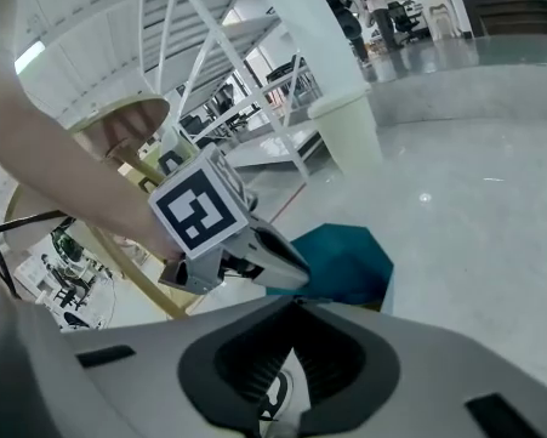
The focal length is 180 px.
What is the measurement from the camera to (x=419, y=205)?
1.857 feet

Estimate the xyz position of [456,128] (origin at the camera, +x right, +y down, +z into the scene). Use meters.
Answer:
(0.998, -0.479, 0.639)

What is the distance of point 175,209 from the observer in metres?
0.151

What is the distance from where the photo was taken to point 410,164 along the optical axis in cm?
71.6

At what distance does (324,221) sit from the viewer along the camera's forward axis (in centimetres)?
82.3

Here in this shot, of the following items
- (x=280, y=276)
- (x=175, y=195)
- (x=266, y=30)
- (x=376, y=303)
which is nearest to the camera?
(x=175, y=195)

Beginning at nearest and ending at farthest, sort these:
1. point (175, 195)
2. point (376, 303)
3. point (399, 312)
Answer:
point (175, 195) < point (399, 312) < point (376, 303)

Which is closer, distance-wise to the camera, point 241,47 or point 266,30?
point 266,30

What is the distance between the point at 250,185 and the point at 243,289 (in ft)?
3.677

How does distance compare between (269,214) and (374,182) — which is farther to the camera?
(269,214)

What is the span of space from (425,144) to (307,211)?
0.739 meters

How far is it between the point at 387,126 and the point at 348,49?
60.7 centimetres

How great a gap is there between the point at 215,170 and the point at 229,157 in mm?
2581

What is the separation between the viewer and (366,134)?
757 mm

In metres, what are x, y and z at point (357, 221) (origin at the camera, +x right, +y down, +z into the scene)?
(0.345, 0.014, 0.710)

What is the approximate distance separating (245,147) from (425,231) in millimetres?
2302

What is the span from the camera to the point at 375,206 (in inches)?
27.44

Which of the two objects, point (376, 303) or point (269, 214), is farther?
point (269, 214)

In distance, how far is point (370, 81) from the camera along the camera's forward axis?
100.0 cm

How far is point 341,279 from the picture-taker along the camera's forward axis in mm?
480

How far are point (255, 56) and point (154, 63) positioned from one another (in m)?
5.895

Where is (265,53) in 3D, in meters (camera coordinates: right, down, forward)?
(-0.490, -6.493, 5.618)

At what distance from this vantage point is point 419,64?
79.0 centimetres
